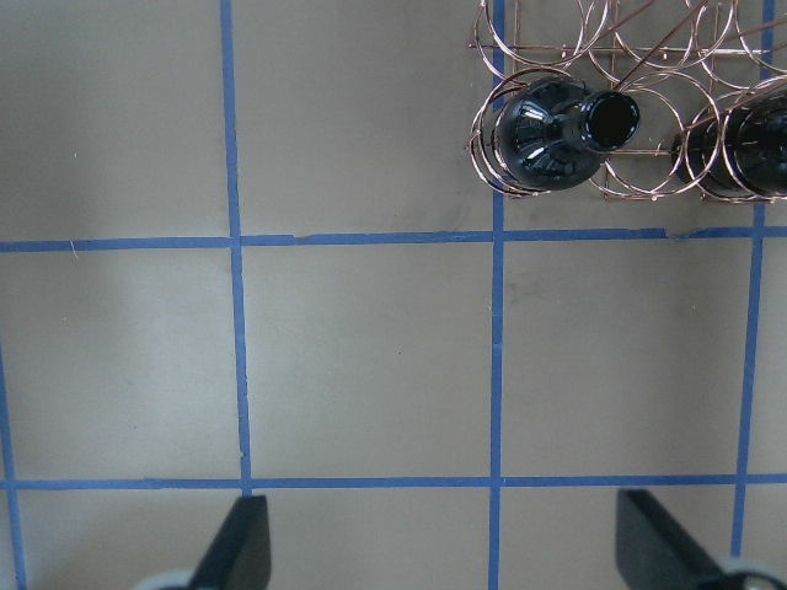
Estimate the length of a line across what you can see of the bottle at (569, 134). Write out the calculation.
Real size ≈ 6.9 cm
Opposite edges: (524, 88), (599, 166)
Size in the image = √((599 - 524)² + (166 - 88)²) = 108 px
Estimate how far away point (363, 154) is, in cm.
52.4
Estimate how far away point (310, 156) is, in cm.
52.6
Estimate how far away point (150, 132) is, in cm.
52.6
